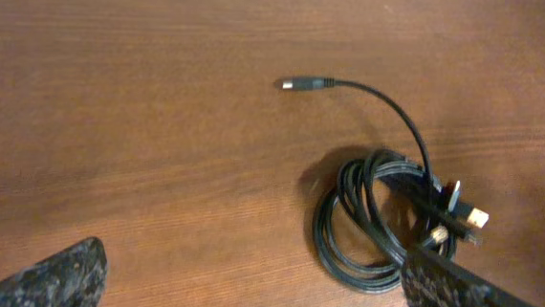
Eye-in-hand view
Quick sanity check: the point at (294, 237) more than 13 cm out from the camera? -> yep
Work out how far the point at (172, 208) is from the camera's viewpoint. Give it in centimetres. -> approximately 24.8 cm
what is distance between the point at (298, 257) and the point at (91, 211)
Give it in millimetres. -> approximately 167 mm
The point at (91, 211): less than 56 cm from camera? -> yep
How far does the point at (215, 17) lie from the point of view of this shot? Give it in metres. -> approximately 0.350 m
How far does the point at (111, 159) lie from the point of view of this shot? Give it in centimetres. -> approximately 25.3 cm
